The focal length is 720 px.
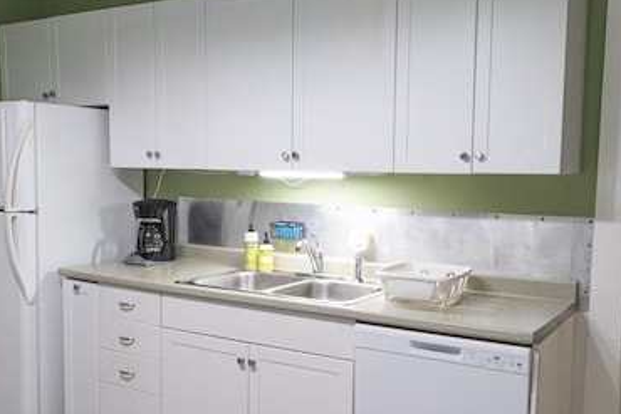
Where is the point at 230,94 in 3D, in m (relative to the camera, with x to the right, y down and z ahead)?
(-0.34, -0.48, 3.09)

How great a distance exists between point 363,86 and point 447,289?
0.82 meters

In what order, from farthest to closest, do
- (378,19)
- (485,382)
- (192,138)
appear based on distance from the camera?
(192,138), (378,19), (485,382)

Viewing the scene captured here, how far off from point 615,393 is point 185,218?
7.18ft

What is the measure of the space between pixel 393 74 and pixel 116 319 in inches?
62.2

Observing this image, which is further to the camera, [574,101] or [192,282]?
[192,282]

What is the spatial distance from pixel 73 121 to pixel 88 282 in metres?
0.77

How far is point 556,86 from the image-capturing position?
7.89 ft

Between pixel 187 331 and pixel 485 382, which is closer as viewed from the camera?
pixel 485 382

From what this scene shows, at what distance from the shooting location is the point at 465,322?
2.32 meters

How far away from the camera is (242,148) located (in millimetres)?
3077

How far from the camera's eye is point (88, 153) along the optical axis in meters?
3.49

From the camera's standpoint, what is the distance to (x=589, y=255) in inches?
105

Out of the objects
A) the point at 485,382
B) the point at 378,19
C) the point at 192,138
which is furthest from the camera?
the point at 192,138

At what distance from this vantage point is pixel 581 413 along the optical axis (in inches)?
105

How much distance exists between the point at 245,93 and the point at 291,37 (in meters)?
0.31

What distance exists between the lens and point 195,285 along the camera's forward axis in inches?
116

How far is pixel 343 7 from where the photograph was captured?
2.78 meters

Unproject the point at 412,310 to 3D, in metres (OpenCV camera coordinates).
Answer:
(0.35, 0.36, 2.50)

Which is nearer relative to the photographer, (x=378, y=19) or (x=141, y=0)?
(x=378, y=19)

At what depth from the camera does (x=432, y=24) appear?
8.53 ft

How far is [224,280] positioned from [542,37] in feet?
5.43

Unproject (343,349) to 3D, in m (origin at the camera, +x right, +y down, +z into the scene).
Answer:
(0.11, 0.50, 2.53)
